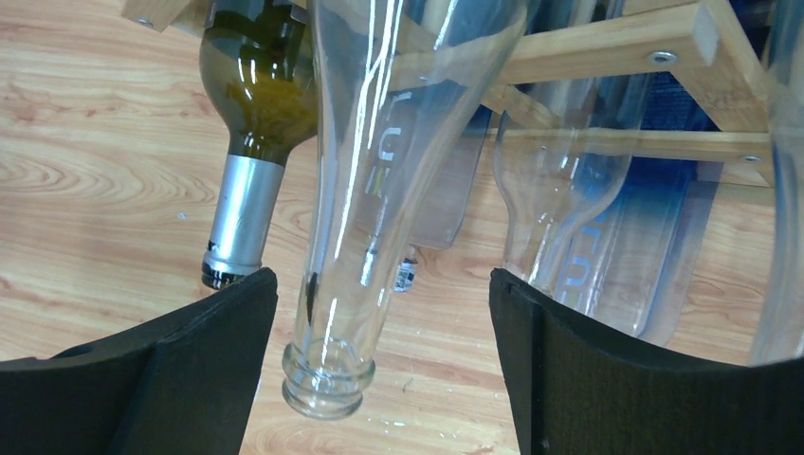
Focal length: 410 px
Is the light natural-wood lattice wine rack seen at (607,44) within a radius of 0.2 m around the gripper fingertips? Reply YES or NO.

YES

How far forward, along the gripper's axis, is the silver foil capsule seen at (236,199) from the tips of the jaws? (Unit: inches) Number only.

2

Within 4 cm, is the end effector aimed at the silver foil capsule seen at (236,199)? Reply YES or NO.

NO

